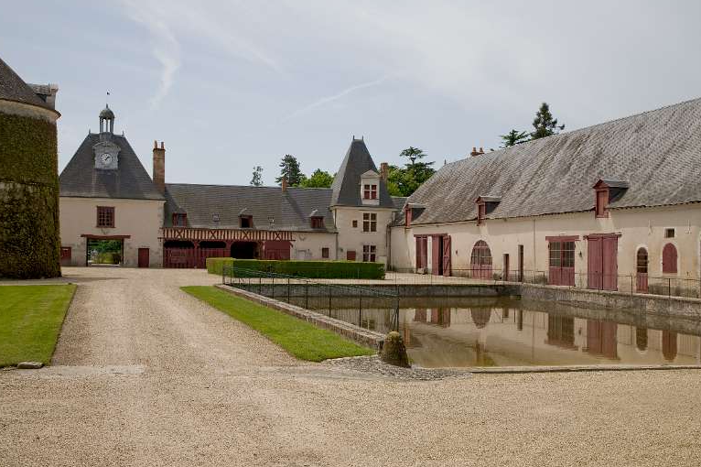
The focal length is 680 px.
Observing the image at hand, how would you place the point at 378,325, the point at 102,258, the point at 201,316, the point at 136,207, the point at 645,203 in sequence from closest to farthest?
the point at 201,316 < the point at 378,325 < the point at 645,203 < the point at 136,207 < the point at 102,258

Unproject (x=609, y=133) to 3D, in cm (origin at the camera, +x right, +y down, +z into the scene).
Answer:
(1120, -433, 2918)

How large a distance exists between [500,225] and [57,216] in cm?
1959

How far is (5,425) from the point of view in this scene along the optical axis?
20.2 feet

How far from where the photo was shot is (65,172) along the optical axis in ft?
126

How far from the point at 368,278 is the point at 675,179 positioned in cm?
1411

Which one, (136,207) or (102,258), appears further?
(102,258)

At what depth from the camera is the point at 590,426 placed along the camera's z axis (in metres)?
6.60

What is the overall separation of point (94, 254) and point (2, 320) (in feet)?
137

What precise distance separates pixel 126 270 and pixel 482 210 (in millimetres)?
17995

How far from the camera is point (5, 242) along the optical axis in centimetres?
2599

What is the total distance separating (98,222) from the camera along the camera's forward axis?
126ft

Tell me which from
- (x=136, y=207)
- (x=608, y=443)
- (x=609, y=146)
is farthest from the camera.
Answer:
(x=136, y=207)

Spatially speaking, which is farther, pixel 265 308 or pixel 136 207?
pixel 136 207

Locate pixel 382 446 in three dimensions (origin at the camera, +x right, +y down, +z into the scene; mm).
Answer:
(271, 1829, 5810)

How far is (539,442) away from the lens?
19.7ft

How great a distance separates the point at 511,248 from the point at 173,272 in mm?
15991

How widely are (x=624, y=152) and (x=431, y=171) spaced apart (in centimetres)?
3393

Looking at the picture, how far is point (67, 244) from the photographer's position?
123 feet

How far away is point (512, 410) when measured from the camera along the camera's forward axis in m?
7.19

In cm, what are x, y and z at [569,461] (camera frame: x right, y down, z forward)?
(179, 186, 550)

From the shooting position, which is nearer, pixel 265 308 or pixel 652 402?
pixel 652 402

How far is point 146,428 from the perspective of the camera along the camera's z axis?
20.3 feet
